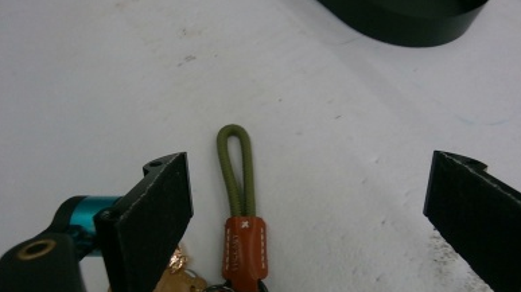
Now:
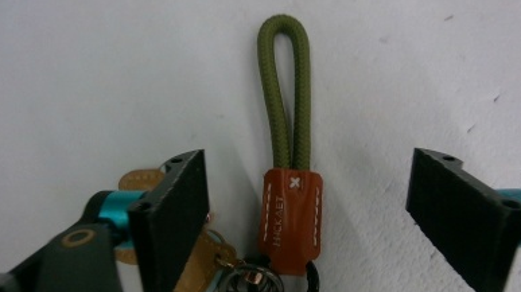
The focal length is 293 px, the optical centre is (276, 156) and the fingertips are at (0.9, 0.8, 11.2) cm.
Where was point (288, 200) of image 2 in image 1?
[241, 237]
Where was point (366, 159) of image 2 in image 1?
[296, 208]
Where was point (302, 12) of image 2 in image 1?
[245, 122]
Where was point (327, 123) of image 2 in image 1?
[267, 187]
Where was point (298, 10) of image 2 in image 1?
[242, 121]
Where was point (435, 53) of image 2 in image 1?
[333, 137]
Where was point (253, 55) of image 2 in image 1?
[214, 150]
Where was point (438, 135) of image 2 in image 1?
[343, 187]
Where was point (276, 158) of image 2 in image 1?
[232, 211]
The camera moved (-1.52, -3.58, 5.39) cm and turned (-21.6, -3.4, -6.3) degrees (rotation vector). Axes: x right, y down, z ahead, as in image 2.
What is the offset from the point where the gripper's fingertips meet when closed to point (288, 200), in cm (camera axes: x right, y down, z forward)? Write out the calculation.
In image 1: (241, 237)
Lens distortion: small
Without the rotation = (241, 237) rotated by (21.6, 3.4, 6.3) degrees = (257, 121)
Disparity in y = 121 - 200 = -79 px
Pixels from centre = 121 - 156 = -35 px
Depth = (focal length · move down - pixels from centre · move ahead) / disparity = (293 · (-3.58) - (-35) · 5.39) / (-79) = (-1048.94 - (-188.65)) / (-79) = -860.29 / (-79) = 10.9 cm
Right of the camera = (x - centre x) · depth / focal length = (288 - 276) · 10.9 / 293 = 0.4 cm
Down from the camera = (y - centre y) · depth / focal length = (200 - 156) · 10.9 / 293 = 1.6 cm
From the fingertips = (right, down, depth) - fingertips = (0.4, 1.6, 10.9) - (0.9, 0.8, 11.2) = (-0.5, 0.8, -0.3) cm
Between the fingers? yes
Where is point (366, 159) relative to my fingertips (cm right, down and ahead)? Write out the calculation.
In image 1: (296, 208)
Lens distortion: small
Without the rotation = (296, 208) rotated by (21.6, 3.4, 6.3) degrees = (314, 99)
Disparity in y = 99 - 159 = -60 px
Pixels from centre = 99 - 156 = -57 px
Depth = (focal length · move down - pixels from centre · move ahead) / disparity = (293 · (-3.58) - (-57) · 5.39) / (-60) = (-1048.94 - (-307.23)) / (-60) = -741.71 / (-60) = 12.4 cm
Right of the camera = (x - centre x) · depth / focal length = (366 - 276) · 12.4 / 293 = 3.8 cm
Down from the camera = (y - centre y) · depth / focal length = (159 - 156) · 12.4 / 293 = 0.1 cm
From the fingertips = (right, down, depth) - fingertips = (3.8, 0.1, 12.4) - (0.9, 0.8, 11.2) = (2.9, -0.7, 1.2) cm
Between the fingers? maybe
